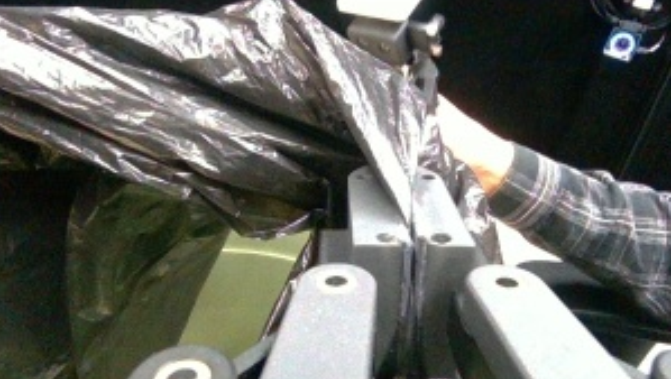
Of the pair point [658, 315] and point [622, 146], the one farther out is point [622, 146].
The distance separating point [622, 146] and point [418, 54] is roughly 1.2 m.
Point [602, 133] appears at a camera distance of 1.3 m.
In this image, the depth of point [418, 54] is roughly 0.3 m.
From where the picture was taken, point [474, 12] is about 1.2 m away.
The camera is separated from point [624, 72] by 1.2 m.
